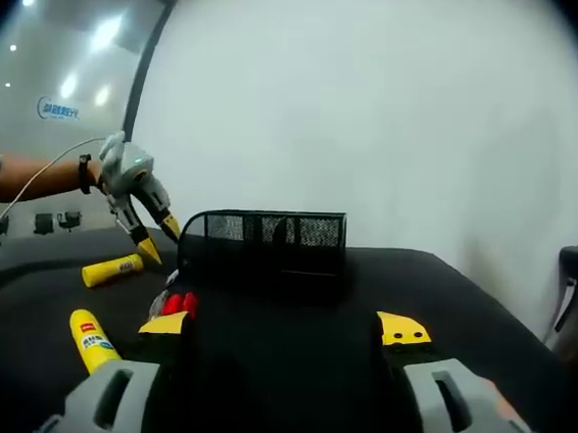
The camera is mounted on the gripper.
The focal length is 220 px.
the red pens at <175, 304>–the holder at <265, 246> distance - 155 mm
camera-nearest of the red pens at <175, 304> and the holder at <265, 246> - The red pens
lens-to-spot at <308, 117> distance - 560 mm
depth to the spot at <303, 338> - 161 mm
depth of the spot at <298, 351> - 143 mm
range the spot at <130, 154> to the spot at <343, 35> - 698 mm
